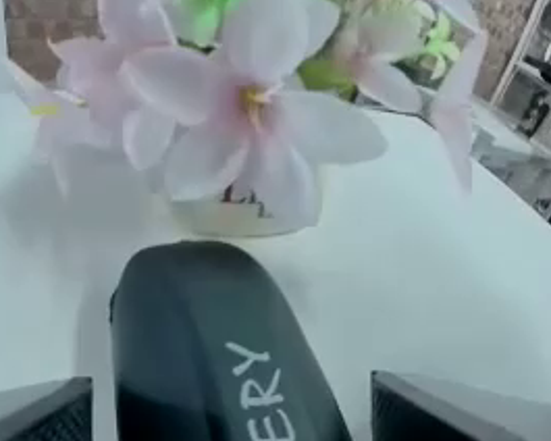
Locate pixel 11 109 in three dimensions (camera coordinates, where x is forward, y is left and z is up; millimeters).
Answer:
(239, 259, 113)

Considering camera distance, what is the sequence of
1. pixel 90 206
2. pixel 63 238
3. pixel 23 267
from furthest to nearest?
1. pixel 90 206
2. pixel 63 238
3. pixel 23 267

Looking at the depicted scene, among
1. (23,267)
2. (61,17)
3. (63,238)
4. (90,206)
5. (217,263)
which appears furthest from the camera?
(61,17)

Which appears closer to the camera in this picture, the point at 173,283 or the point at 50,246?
the point at 173,283

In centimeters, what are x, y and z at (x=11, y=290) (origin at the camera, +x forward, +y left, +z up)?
(12.4, 13.2, -3.6)

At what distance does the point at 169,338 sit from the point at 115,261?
0.283 feet

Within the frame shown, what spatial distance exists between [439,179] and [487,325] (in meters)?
0.209

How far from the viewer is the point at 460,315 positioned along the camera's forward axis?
20.3cm

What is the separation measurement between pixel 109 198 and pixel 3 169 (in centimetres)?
9.3

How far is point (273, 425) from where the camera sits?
0.077m

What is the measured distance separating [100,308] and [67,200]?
0.087 metres

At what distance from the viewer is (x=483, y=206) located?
0.352m

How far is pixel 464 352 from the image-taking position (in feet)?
0.588

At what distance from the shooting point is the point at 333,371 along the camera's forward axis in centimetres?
14.9

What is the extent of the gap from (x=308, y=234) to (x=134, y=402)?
0.157 metres

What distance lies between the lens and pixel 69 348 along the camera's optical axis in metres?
0.116

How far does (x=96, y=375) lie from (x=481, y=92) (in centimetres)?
192.0

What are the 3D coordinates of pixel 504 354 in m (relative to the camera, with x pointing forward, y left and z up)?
(0.186, -0.160, -0.091)

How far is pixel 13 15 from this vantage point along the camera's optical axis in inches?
22.86

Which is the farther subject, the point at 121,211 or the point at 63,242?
the point at 121,211

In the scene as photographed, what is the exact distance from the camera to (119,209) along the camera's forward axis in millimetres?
185

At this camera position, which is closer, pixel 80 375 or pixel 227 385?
pixel 227 385

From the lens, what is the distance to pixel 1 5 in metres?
0.476
